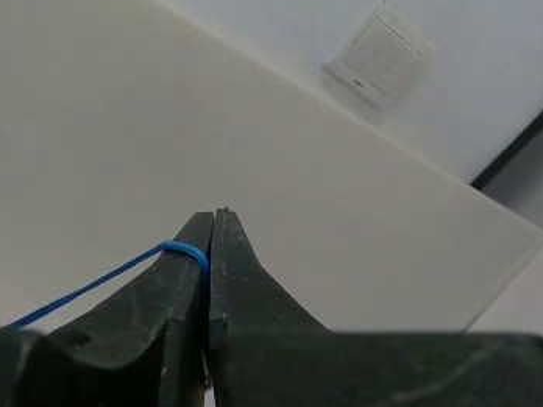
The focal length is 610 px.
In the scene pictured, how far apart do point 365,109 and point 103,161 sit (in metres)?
0.30

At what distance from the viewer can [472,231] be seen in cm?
76.4

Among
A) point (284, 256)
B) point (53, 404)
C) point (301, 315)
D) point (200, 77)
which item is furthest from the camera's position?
point (284, 256)

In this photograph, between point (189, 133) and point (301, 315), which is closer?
point (301, 315)

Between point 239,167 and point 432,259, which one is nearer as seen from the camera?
point 239,167

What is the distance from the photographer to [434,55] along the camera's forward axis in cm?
67.1

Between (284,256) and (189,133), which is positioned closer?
(189,133)

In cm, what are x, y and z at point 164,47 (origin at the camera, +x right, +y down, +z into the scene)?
(-10.7, -15.6, 59.5)

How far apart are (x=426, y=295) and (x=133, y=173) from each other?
40.5cm

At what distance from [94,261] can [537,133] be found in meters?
0.55

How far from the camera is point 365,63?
0.66 metres

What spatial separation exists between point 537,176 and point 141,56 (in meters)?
0.52

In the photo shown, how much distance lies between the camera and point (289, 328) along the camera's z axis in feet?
0.26

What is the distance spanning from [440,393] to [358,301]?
2.554 ft

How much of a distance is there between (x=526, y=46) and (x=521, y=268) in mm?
285

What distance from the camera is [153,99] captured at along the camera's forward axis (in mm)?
621

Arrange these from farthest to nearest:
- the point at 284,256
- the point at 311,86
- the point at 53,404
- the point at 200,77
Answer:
the point at 284,256
the point at 311,86
the point at 200,77
the point at 53,404

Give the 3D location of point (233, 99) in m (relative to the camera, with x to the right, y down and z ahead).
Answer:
(-0.040, -0.110, 0.634)

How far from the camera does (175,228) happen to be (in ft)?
2.31

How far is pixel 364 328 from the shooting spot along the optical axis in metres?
0.82

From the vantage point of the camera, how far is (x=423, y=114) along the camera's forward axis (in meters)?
0.71

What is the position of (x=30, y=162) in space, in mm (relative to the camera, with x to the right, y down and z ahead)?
(-257, -43, 638)

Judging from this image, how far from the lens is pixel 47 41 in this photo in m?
0.57
